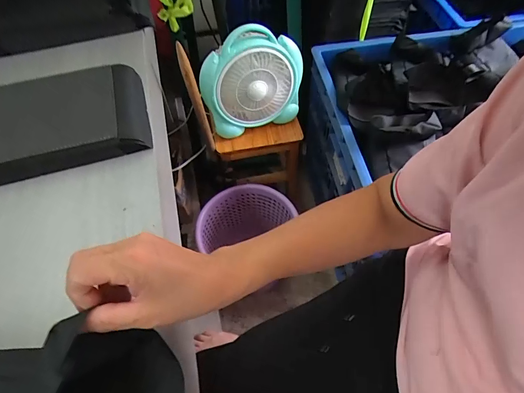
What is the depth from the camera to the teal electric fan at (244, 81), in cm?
83.5
